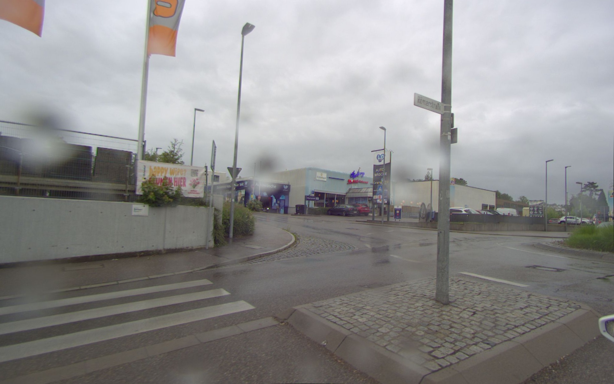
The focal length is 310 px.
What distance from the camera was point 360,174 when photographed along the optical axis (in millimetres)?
48778

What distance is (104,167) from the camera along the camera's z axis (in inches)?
365

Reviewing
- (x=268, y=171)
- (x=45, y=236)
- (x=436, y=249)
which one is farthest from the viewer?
(x=268, y=171)

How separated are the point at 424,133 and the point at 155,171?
8.31 m

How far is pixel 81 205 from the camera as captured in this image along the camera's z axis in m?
8.29

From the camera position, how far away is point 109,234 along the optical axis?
8579mm

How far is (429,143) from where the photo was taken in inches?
167

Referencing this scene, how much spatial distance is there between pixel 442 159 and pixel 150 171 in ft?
28.0

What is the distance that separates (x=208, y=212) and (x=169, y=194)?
1266mm

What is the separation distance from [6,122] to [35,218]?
2.50m

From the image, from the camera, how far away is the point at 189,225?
991 cm

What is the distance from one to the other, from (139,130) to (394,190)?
183 feet

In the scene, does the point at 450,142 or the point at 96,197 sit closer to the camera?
the point at 450,142

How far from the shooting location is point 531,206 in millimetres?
39670

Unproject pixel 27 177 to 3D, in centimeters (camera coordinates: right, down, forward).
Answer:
(-727, -41, 811)

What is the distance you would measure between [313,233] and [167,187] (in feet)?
25.5

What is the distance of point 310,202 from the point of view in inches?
1691

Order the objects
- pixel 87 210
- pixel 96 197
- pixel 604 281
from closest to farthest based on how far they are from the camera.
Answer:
pixel 87 210
pixel 96 197
pixel 604 281

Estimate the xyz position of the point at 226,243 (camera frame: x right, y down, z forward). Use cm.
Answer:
(-319, 183, 1221)

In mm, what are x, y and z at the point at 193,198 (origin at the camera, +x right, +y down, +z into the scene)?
(-3829, 149, 10388)

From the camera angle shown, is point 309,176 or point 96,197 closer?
point 96,197

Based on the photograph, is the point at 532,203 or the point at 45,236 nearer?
the point at 45,236

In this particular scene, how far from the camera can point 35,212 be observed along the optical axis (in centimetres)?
775
